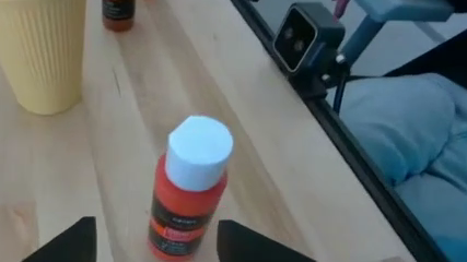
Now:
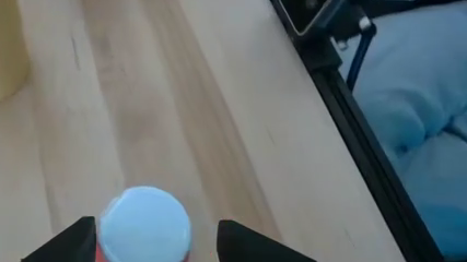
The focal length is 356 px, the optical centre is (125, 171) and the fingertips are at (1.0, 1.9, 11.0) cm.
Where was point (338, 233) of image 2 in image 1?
[341, 216]
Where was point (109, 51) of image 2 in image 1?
[143, 83]
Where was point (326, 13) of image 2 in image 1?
[311, 54]
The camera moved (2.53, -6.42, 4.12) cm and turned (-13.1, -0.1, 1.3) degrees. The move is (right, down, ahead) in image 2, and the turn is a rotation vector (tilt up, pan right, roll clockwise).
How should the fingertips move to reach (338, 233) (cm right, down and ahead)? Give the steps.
Match in image 1: (341, 216)
Lens distortion: small
Corrected for the turn = (341, 216) rotated by (13.1, 0.1, -1.3) degrees = (342, 129)
Disparity in y = 129 − 233 = -104 px
Pixels from centre = 129 − 171 = -42 px
Depth = (focal length × move down − pixels from centre × move ahead) ÷ disparity = (356 × (-6.42) − (-42) × 4.12) ÷ (-104) = (-2285.52 − (-173.04)) ÷ (-104) = -2112.48 ÷ (-104) = 20.3 cm
Right of the camera ≈ 12.3 cm
Down from the camera ≈ 3.6 cm
Offset = (right, down, depth) − fingertips = (12.3, 3.6, 20.3) − (1.0, 1.9, 11.0) = (11.3, 1.7, 9.3) cm
Between the fingers? no
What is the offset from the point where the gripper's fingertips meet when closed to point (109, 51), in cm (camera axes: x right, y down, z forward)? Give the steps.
Match in image 1: (143, 83)
Lens distortion: small
Corrected for the turn = (143, 83) rotated by (13.1, 0.1, -1.3) degrees = (142, -11)
Disparity in y = -11 − 51 = -62 px
Pixels from centre = -11 − 171 = -182 px
Depth = (focal length × move down − pixels from centre × move ahead) ÷ disparity = (356 × (-6.42) − (-182) × 4.12) ÷ (-62) = (-2285.52 − (-749.84)) ÷ (-62) = -1535.68 ÷ (-62) = 24.8 cm
Right of the camera = (x − centre x) × depth ÷ focal length = (109 − 125) × 24.8 ÷ 356 = -1.1 cm
Down from the camera = (y − centre y) × depth ÷ focal length = (51 − 171) × 24.8 ÷ 356 = -8.4 cm
Offset = (right, down, depth) − fingertips = (-1.1, -8.4, 24.8) − (1.0, 1.9, 11.0) = (-2.1, -10.3, 13.8) cm
Between the fingers? no
